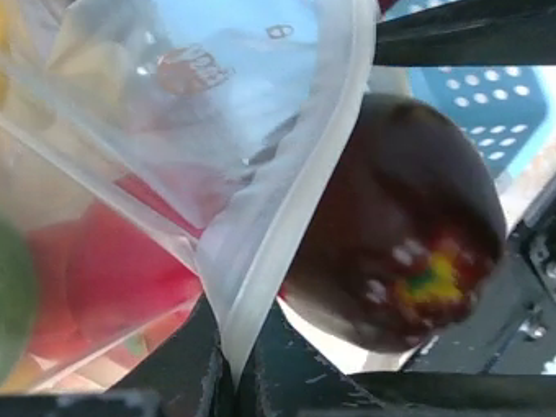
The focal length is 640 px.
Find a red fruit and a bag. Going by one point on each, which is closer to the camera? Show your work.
Red fruit: at (404, 236), depth: about 15.3 cm
Bag: at (35, 205), depth: about 31.7 cm
Comparison: 15.3 < 31.7
Closer: red fruit
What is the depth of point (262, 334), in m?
0.108
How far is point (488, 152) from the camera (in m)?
0.410
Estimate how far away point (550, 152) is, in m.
0.544
